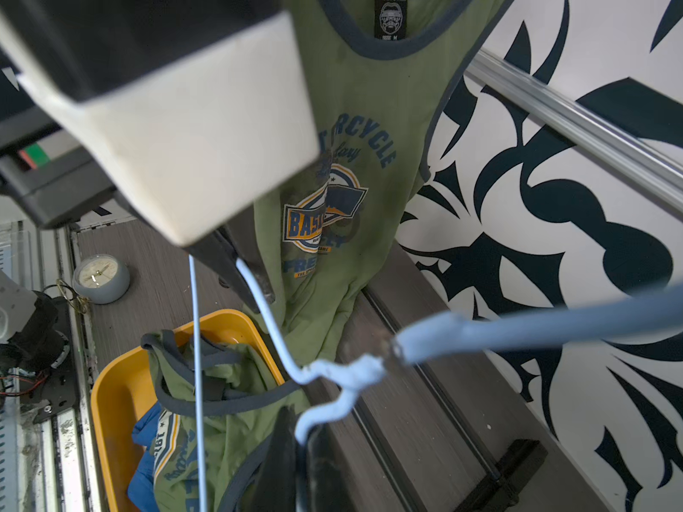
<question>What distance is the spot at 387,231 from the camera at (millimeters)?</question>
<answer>525 millimetres from the camera.</answer>
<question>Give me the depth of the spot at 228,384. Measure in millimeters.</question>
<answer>Maybe 394 millimetres.</answer>
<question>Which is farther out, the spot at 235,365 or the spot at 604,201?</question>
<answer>I'd go with the spot at 604,201.</answer>
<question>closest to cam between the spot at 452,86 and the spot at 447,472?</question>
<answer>The spot at 452,86 sits closer.</answer>
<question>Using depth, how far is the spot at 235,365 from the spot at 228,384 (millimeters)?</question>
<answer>It comes to 27 millimetres.</answer>
